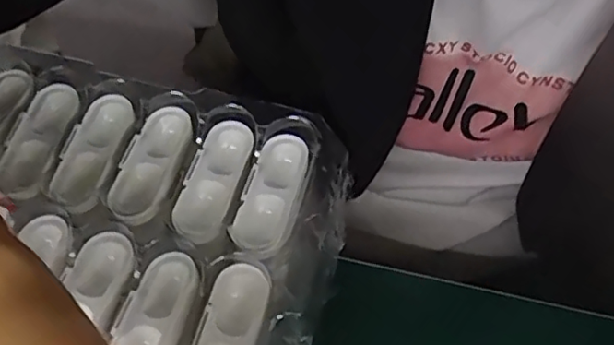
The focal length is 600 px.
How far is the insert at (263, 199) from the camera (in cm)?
28.7
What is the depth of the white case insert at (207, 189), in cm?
29.2
